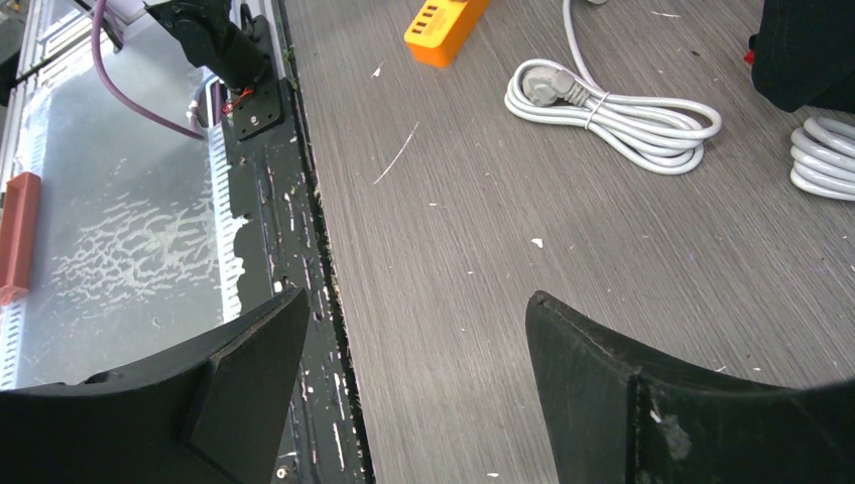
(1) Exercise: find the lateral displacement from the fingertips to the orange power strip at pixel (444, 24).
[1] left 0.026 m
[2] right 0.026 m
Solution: 2
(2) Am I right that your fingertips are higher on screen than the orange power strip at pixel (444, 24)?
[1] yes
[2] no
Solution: 2
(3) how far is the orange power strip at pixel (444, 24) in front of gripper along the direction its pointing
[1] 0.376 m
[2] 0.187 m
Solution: 1
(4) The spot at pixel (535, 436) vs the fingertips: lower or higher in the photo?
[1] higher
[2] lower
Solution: 2
